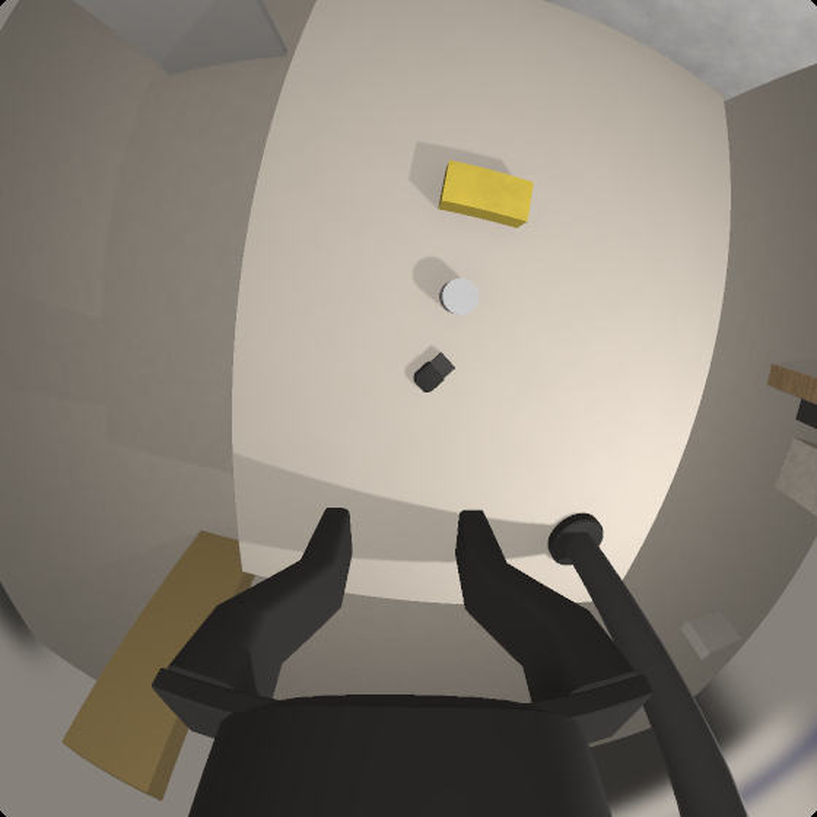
To line the gripper up with the block in its own frame, it must move 19.7cm up.
The cylinder is located 28.7cm from the end effector's fingertips.
Only counting the approach direction, the plug is forward of the fingertip plane by 28.9cm.
The up/down offset of the plug from the tool axis, in the gripper's own frame, is 0.2cm up.
From the viewpoint of this photo, the block is 31.7cm away.
